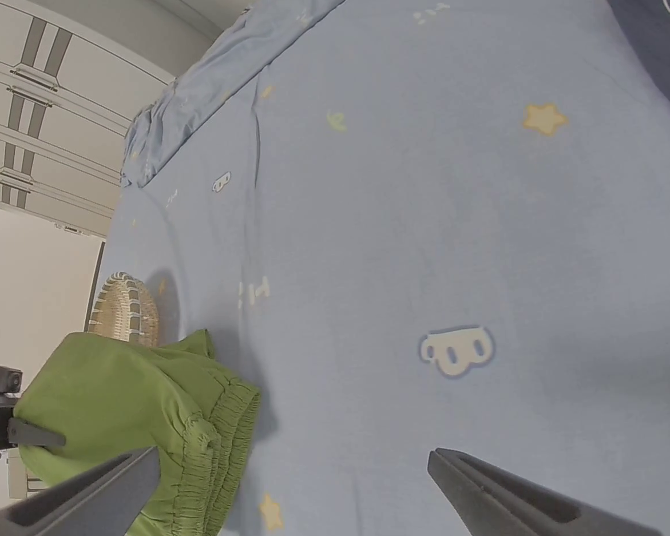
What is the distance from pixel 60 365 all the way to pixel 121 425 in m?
0.106

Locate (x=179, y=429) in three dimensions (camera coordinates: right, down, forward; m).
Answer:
(-0.145, 0.152, 0.230)

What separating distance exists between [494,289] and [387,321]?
0.084m

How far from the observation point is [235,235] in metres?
0.402

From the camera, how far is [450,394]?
0.188 meters

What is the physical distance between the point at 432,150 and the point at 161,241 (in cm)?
56.2

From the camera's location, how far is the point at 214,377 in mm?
269

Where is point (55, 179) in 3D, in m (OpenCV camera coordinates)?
(-1.648, -0.607, 1.304)

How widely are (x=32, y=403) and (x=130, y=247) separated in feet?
2.093

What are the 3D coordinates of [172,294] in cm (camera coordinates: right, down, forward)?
(-28.4, 4.1, 47.1)

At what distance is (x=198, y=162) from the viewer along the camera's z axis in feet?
1.932

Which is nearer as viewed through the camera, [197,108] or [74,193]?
[197,108]

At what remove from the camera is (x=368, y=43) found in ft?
1.227

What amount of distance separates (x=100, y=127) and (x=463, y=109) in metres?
1.615

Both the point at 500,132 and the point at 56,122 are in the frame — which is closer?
the point at 500,132

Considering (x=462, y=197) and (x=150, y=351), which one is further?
(x=150, y=351)

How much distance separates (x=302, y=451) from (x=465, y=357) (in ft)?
0.531

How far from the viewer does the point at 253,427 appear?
10.63 inches

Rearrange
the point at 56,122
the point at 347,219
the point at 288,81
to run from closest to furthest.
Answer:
the point at 347,219 < the point at 288,81 < the point at 56,122

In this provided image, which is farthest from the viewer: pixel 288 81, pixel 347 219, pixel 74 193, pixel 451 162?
pixel 74 193

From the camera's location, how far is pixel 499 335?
185 mm

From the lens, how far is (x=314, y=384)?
25.2cm

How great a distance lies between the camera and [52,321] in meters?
2.153
